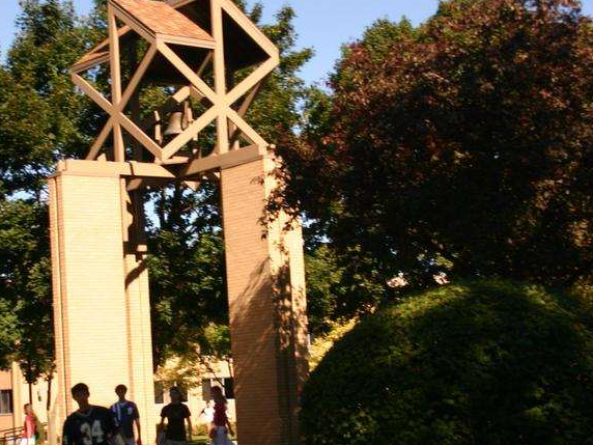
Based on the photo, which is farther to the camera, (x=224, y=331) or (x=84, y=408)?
(x=224, y=331)

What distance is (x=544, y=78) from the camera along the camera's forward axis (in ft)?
61.3

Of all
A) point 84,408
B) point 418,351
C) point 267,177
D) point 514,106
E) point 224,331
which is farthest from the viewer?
point 224,331

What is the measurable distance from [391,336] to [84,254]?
13.9m

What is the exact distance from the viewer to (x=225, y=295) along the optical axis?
31.7 meters

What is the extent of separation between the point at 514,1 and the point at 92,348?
34.0ft

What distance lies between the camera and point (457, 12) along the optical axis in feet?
74.5

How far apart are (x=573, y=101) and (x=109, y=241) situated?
32.9 feet

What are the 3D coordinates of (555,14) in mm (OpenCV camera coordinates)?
(4113, -3324, 19604)

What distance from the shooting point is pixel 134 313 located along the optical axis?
25.7 m

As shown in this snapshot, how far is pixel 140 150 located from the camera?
88.0 ft

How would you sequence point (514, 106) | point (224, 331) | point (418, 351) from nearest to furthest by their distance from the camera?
1. point (418, 351)
2. point (514, 106)
3. point (224, 331)

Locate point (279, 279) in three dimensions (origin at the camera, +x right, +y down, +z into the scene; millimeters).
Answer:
(-341, 1126, 23762)

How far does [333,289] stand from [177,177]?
8548mm

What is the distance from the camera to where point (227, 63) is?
27.8 m

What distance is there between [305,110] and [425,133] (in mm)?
15566

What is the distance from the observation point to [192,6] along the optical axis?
2645cm

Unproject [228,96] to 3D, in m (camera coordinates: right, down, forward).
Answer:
(-1.42, -2.62, 25.10)

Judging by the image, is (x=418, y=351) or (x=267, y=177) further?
(x=267, y=177)

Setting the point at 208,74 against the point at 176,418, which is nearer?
the point at 176,418

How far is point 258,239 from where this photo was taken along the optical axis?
943 inches

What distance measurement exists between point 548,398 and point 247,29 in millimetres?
16585

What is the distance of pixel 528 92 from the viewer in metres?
18.6
